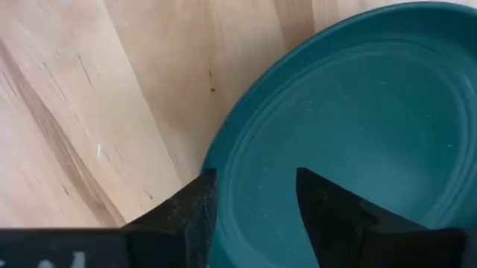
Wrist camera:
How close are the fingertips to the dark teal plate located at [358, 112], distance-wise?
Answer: Roughly 7.7 cm.
